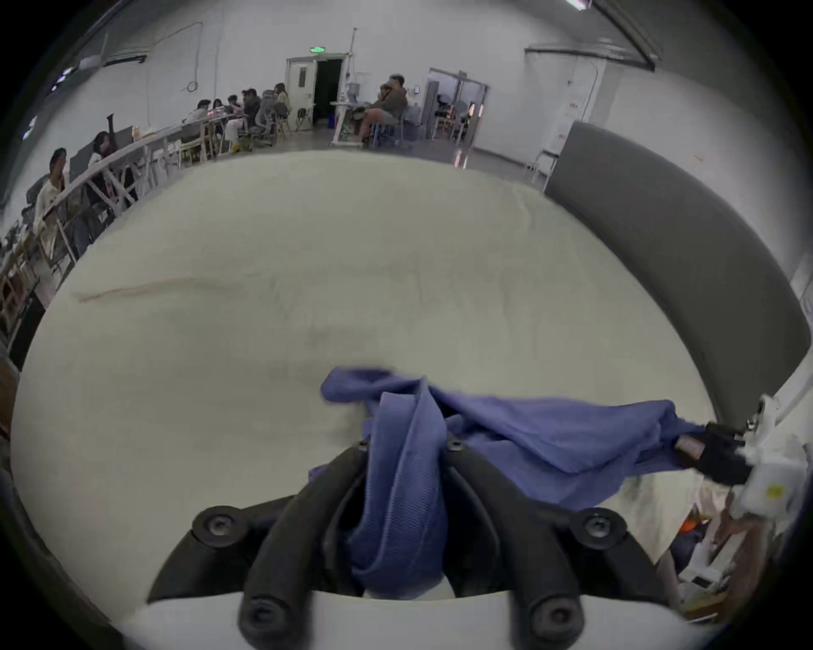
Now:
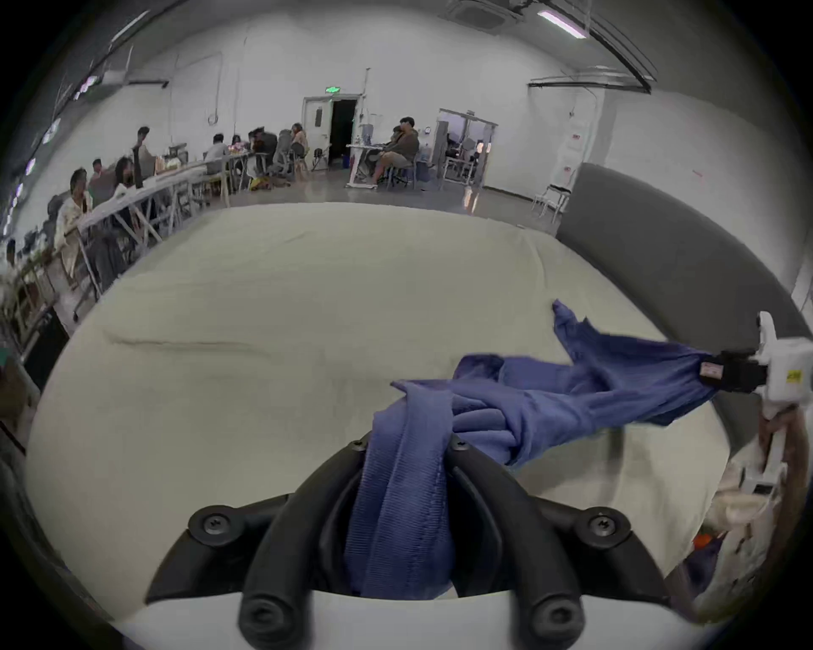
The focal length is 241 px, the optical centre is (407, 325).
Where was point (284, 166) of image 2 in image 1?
[266, 127]
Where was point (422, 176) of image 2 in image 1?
[410, 135]
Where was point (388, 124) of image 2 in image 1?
[376, 82]
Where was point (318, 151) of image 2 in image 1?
[301, 111]
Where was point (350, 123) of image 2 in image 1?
[336, 82]
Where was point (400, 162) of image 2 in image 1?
[387, 119]
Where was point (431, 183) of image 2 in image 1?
[419, 142]
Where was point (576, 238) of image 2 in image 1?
[568, 196]
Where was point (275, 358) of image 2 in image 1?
[228, 293]
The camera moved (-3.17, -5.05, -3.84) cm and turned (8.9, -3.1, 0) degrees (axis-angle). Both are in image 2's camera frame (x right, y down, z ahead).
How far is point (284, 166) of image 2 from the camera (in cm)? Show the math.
Same point in image 1: (266, 127)
Lens distortion: too large to triangulate
Depth by eye ≈ 322.9 cm
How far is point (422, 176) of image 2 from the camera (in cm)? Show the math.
Same point in image 1: (410, 135)
Lens distortion: too large to triangulate
Depth by eye ≈ 504.3 cm
